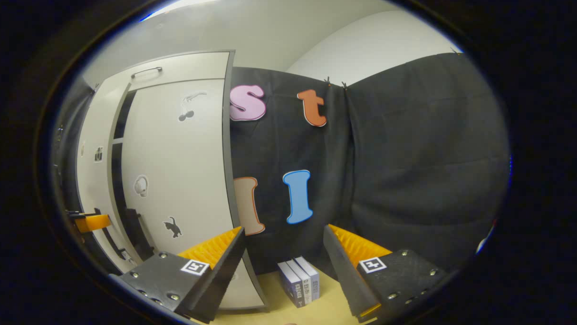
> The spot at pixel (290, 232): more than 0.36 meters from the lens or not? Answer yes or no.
yes
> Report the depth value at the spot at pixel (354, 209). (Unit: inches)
About 31.7 inches from the camera.
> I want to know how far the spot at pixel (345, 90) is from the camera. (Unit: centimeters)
I'd say 92.9 centimeters.
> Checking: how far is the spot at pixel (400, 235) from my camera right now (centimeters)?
The depth is 53.4 centimeters.
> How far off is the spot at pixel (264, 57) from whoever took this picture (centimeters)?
I'd say 159.5 centimeters.
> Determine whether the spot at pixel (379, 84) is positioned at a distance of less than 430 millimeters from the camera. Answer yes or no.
no
